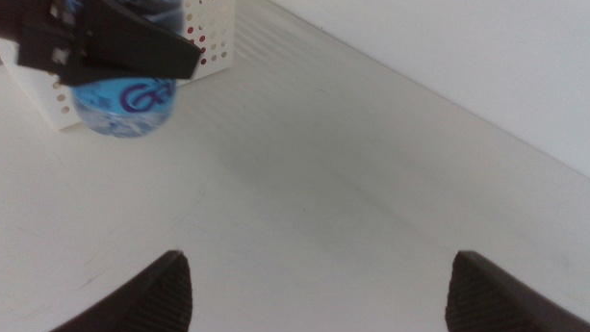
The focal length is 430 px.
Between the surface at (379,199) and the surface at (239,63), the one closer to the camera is the surface at (379,199).
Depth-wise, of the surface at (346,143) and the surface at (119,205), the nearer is the surface at (119,205).
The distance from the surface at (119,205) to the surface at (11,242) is 9.3 cm.
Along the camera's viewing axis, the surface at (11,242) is 38.7 cm out.
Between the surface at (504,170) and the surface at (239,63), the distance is 36.5 cm.
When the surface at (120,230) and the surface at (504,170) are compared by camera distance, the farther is the surface at (504,170).
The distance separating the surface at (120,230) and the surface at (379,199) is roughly 25.2 cm.
